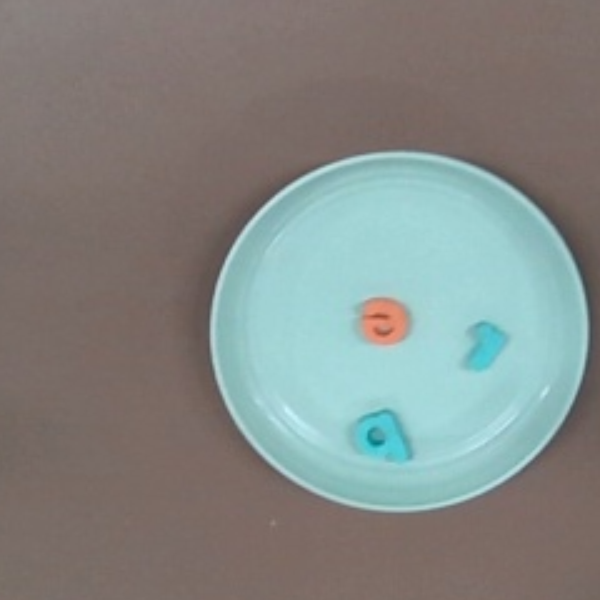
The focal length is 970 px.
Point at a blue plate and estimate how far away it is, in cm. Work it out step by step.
Location: (378, 421)
Edges: (211, 332), (586, 332)
Size in the image = 586 − 211 = 375 px
Actual size ≈ 19.8 cm
Depth = focal length × actual size / size in the image = 970 × 19.8 / 375 = 51.2 cm
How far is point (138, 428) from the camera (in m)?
0.561
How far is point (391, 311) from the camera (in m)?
0.522
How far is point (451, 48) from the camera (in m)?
0.491
